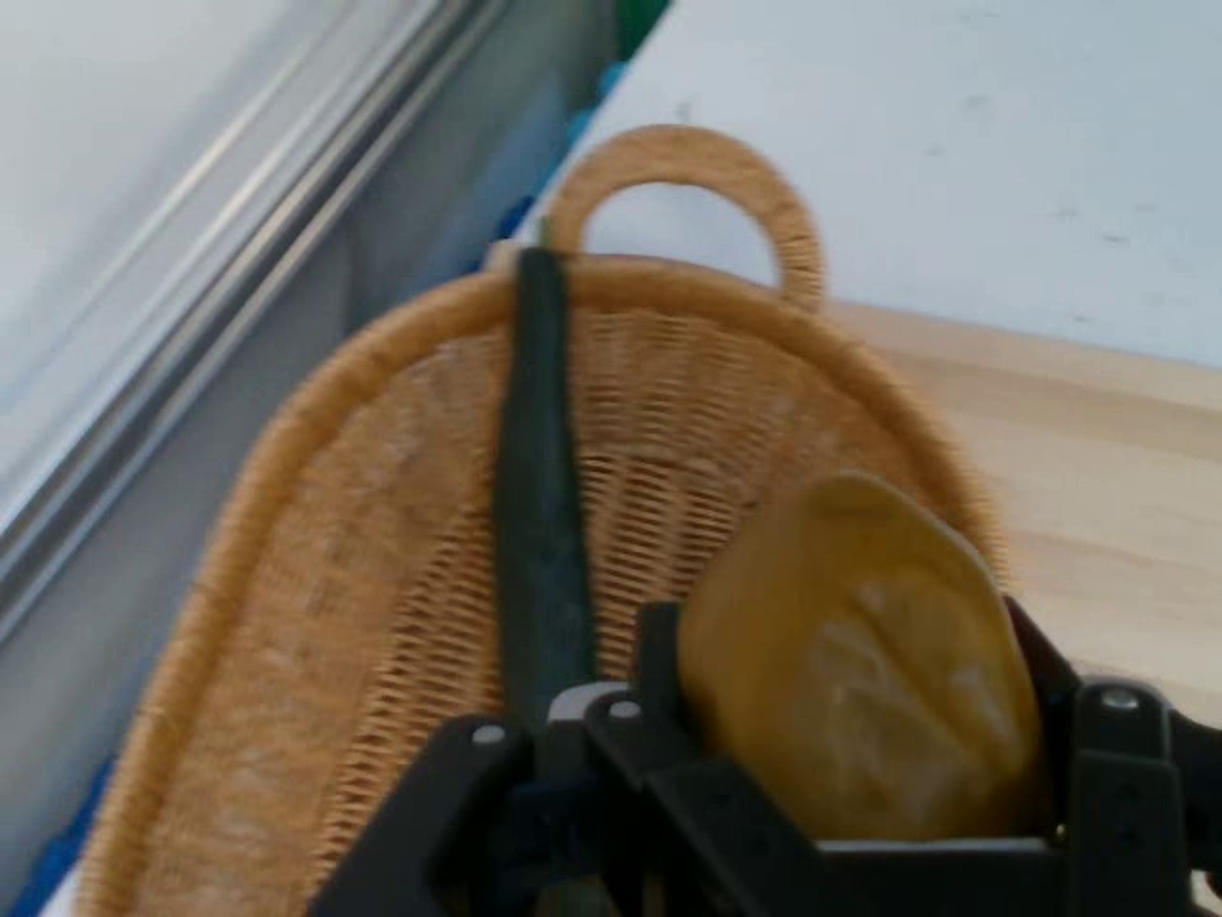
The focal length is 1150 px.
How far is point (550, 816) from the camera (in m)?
0.127
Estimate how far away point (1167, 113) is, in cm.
55.8
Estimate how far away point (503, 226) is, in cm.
94.4
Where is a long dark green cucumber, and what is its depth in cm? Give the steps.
Position in the image: (545, 606)
Edges: (494, 491), (579, 486)
Apparent size = √((579 − 494)² + (491 − 486)²) = 85 px
Physical size ≈ 3.0 cm
Distance from the camera = focal length × physical size ÷ apparent size = 1150 × 3.0 ÷ 85 = 40.6 cm
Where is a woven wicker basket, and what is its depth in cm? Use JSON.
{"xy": [337, 629], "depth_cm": 43.1}
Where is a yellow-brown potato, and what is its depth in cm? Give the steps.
Position in the image: (850, 660)
Edges: (703, 730), (1011, 627)
Apparent size = √((1011 − 703)² + (730 − 627)²) = 325 px
Physical size ≈ 4.1 cm
Distance from the camera = focal length × physical size ÷ apparent size = 1150 × 4.1 ÷ 325 = 14.5 cm
